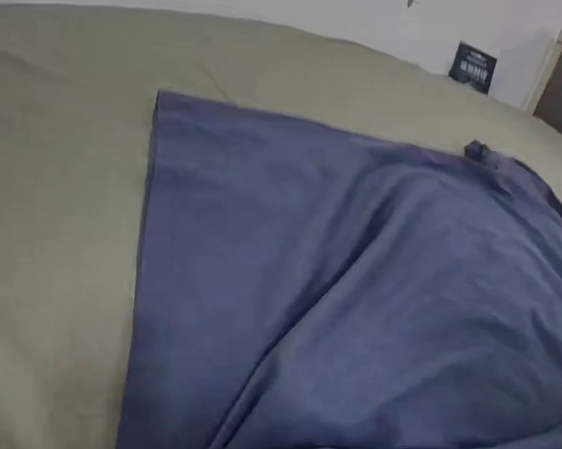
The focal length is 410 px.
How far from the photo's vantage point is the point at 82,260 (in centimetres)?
23.3

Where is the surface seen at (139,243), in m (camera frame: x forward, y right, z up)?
(0.260, -0.094, -0.012)

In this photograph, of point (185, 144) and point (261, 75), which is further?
point (261, 75)

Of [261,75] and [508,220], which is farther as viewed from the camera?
[261,75]

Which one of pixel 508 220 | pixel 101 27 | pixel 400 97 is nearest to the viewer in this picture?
pixel 508 220

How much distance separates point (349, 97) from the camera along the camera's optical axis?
24.72 inches

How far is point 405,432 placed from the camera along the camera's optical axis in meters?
0.212

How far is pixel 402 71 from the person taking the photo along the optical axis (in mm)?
974

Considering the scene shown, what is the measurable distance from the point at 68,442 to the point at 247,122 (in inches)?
13.71

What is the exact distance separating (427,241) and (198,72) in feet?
1.211

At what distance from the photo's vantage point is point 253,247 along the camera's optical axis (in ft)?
0.947

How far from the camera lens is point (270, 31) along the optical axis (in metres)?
0.908

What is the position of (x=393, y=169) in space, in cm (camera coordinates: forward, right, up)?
(44.1, 12.4, 6.2)

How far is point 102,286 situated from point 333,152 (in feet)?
0.920

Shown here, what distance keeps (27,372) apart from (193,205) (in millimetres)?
173

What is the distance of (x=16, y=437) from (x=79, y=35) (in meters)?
0.657

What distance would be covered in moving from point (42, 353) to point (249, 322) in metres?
0.121

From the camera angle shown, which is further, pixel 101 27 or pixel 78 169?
pixel 101 27

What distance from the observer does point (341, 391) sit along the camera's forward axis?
0.220 metres

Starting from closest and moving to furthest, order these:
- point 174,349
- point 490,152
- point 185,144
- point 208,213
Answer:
point 174,349, point 208,213, point 185,144, point 490,152

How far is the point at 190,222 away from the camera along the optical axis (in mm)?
288

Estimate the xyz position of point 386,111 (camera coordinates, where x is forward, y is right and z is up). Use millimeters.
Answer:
(632, 172, 178)

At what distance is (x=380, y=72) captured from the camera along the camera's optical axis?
87.5cm
